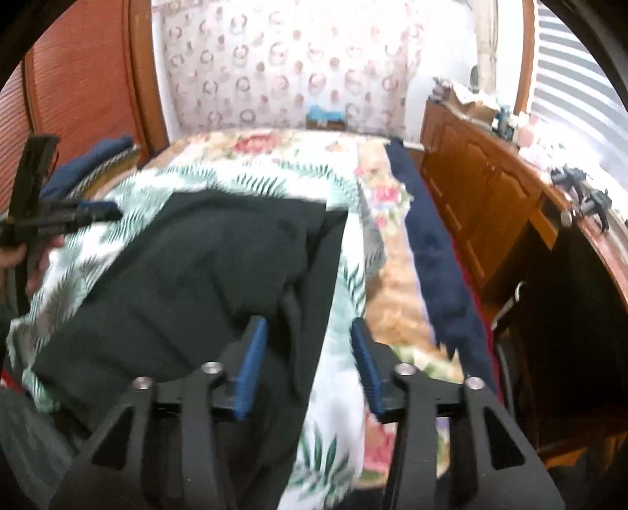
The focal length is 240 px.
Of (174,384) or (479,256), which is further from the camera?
(479,256)

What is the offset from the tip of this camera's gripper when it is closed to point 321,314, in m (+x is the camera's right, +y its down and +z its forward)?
(0.010, 0.008, 0.062)

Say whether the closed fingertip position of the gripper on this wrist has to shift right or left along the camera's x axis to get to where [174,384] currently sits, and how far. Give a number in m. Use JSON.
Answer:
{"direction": "left", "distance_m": 0.048}

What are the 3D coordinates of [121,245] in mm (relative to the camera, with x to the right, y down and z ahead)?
(-256, -20, 260)

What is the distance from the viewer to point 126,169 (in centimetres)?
41.5

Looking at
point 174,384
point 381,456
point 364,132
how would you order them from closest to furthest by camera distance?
point 174,384 → point 381,456 → point 364,132

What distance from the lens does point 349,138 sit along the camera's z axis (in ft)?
4.041

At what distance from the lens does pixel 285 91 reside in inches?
64.53

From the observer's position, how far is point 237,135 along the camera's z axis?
1.296 m

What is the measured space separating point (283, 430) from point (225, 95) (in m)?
2.272

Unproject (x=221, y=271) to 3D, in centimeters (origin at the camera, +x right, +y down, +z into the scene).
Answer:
(-7.9, 1.0, 21.0)

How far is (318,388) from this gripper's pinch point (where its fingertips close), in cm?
5.9

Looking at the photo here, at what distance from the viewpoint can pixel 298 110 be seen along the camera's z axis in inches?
69.11

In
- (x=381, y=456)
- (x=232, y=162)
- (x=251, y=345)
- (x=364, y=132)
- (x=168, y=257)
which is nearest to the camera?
(x=251, y=345)

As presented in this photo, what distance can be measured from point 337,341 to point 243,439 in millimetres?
101

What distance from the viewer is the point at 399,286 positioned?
521mm

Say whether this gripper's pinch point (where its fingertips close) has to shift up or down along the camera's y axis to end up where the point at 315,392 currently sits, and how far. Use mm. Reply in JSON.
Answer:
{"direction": "down", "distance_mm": 56}

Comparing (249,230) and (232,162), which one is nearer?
(249,230)

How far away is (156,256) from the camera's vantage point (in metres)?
0.224

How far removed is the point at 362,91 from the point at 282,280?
198.7cm

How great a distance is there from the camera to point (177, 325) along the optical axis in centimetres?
17.4

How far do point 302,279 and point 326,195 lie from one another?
150 mm

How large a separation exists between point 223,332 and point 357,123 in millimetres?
2052

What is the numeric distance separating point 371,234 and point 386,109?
1798 millimetres

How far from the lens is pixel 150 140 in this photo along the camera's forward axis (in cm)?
113.9

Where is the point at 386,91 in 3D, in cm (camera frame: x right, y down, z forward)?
(63.4, -135.5, 152.6)

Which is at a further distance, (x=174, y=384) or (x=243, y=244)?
(x=243, y=244)
